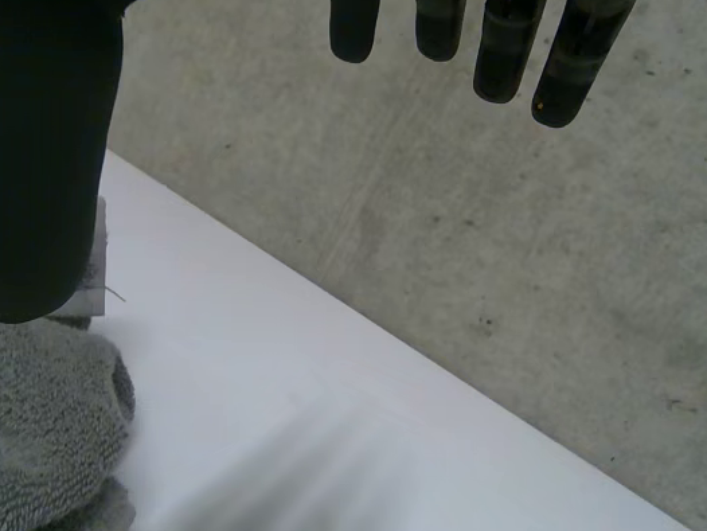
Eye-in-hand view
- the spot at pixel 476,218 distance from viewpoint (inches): 24.3
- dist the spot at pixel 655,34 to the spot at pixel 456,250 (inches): 11.8
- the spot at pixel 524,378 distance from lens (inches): 24.3
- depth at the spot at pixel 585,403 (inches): 23.5
